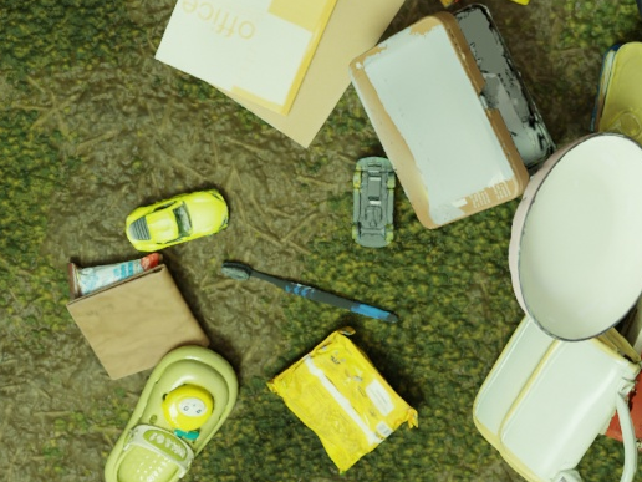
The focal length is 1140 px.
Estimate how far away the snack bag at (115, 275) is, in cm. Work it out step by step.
Edge pixels: (69, 274), (161, 263)
Actual size: about 9.5 cm
Size in the image = sqrt((161 - 69)^2 + (274 - 263)^2) = 93 px
Depth = focal length * actual size / size in the image = 1140 * 9.5 / 93 = 116.5 cm
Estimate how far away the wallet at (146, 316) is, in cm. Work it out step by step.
Edge pixels: (71, 263), (135, 373)
Actual size: about 12.9 cm
Size in the image = sqrt((135 - 71)^2 + (373 - 263)^2) = 127 px
Depth = focal length * actual size / size in the image = 1140 * 12.9 / 127 = 115.8 cm
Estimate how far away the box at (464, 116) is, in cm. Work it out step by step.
Edge pixels: (409, 26), (497, 204)
Actual size: about 18.4 cm
Size in the image = sqrt((497 - 409)^2 + (204 - 26)^2) = 199 px
Depth = focal length * actual size / size in the image = 1140 * 18.4 / 199 = 105.4 cm
